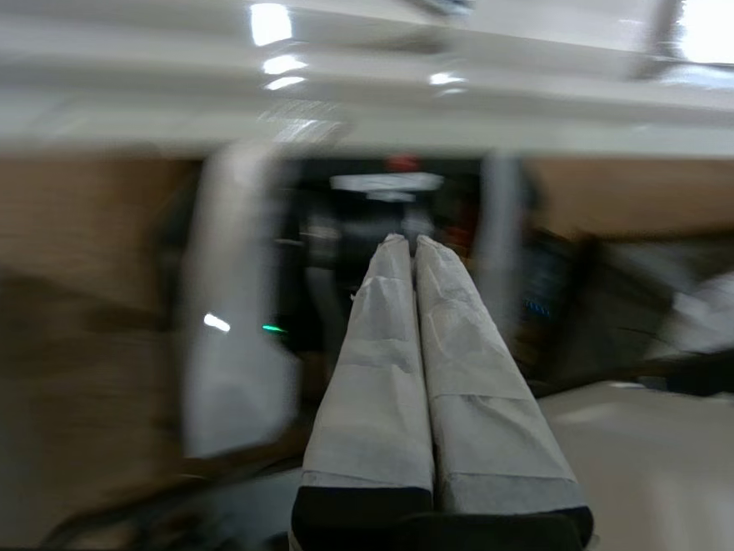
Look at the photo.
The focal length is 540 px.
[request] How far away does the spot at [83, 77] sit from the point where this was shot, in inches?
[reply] 9.0
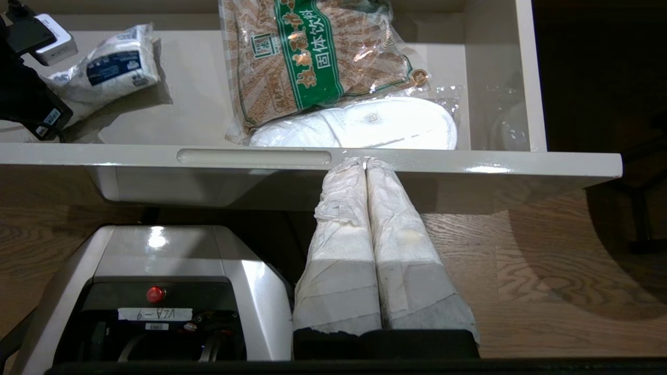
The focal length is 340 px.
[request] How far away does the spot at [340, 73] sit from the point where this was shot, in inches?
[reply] 15.5
